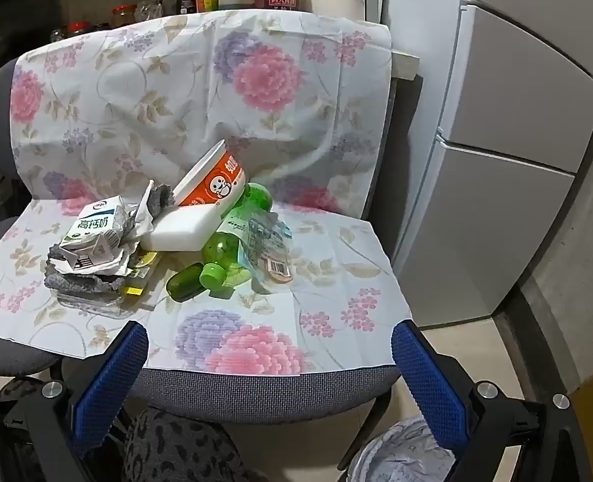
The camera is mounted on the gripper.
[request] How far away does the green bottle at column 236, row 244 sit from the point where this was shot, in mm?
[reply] About 389 millimetres
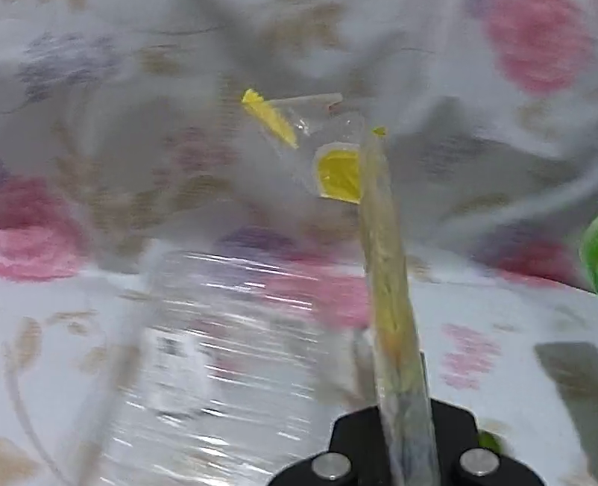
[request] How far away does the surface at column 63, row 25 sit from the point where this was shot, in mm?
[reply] About 250 millimetres
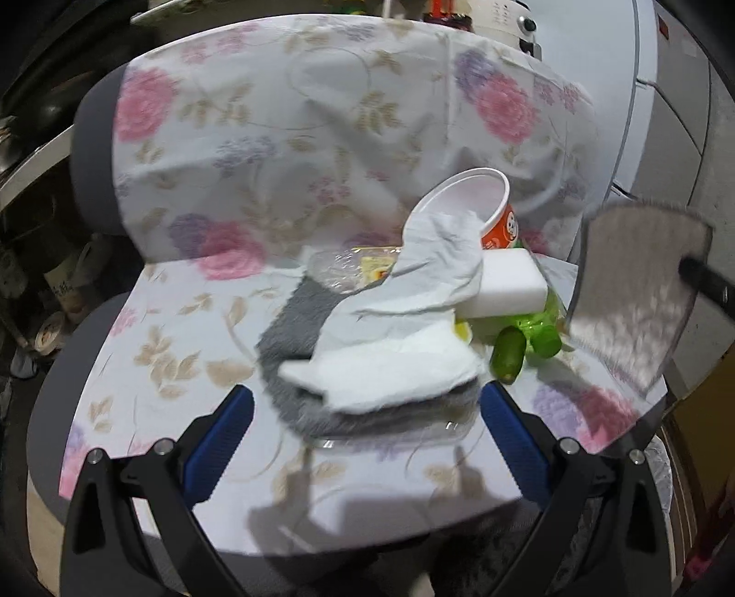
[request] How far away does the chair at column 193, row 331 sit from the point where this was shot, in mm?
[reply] About 270 millimetres
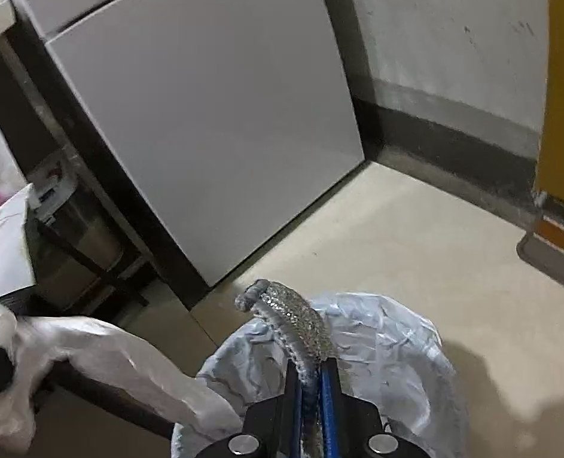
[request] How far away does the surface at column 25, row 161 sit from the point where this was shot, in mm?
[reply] About 601 millimetres
